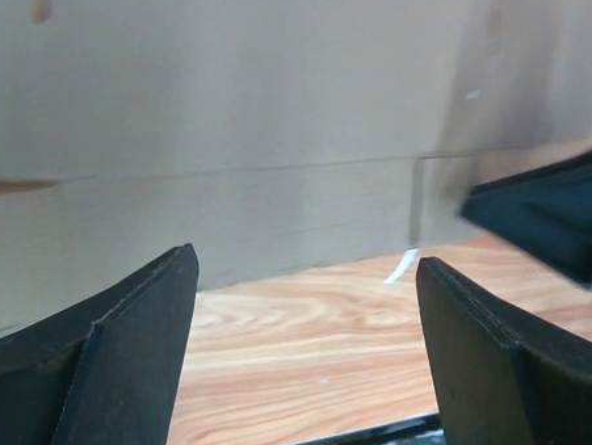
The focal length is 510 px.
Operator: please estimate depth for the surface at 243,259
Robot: about 0.257 m
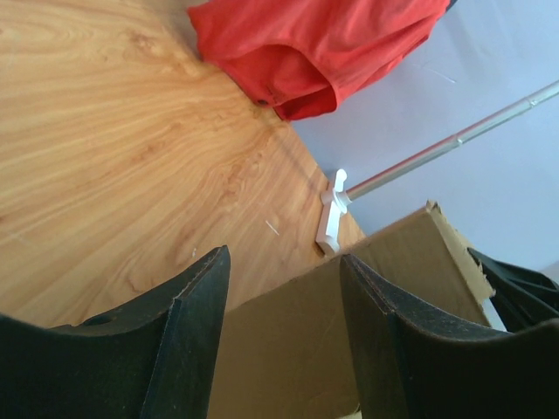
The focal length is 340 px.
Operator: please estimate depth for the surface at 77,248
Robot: about 0.198 m
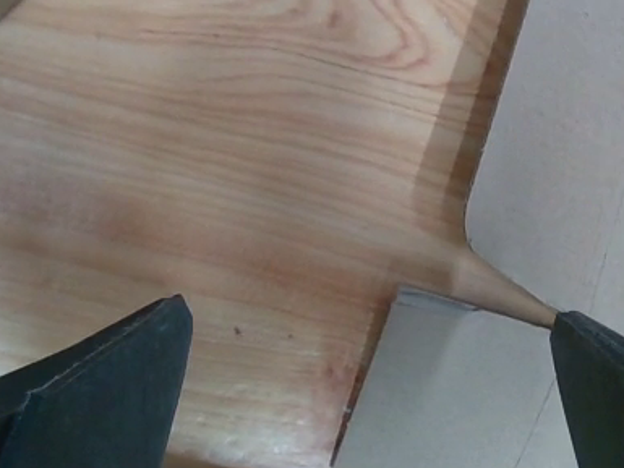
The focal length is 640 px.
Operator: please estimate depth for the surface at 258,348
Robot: about 0.164 m
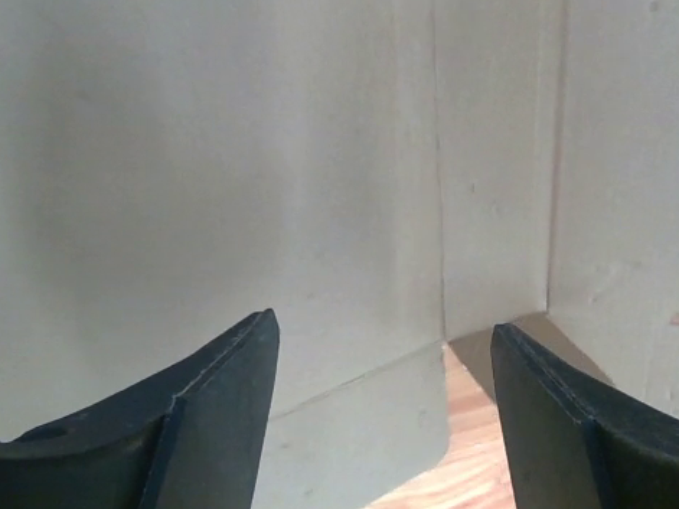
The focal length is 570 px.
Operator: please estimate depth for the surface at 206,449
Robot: about 0.096 m
